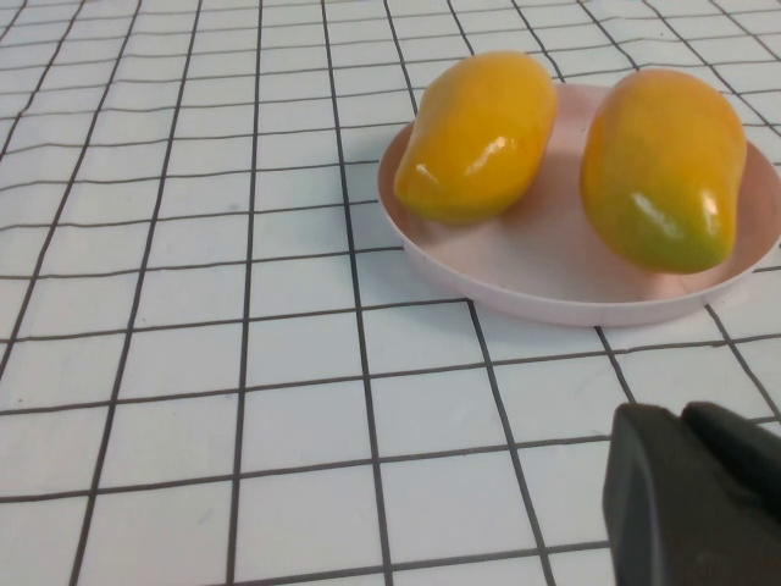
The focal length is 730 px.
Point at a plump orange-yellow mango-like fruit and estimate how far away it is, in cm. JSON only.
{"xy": [483, 121], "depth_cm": 32.1}
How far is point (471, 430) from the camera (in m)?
0.266
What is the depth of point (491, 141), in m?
0.317
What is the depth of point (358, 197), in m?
0.378
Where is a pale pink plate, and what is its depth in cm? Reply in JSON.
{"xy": [535, 263], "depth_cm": 33.0}
